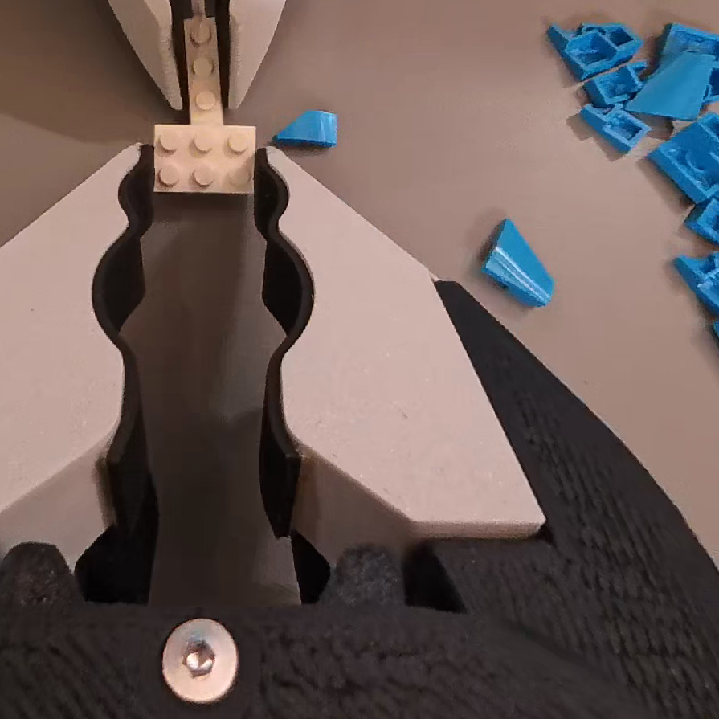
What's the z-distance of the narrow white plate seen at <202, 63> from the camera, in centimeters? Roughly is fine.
14 cm
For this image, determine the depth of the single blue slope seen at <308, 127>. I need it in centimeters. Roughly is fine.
15 cm
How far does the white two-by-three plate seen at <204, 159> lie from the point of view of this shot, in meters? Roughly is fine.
0.14 m
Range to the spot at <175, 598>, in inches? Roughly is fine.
6 in
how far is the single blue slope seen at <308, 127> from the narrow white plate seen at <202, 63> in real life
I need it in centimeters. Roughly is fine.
3 cm
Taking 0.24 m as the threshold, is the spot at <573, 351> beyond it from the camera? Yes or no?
no
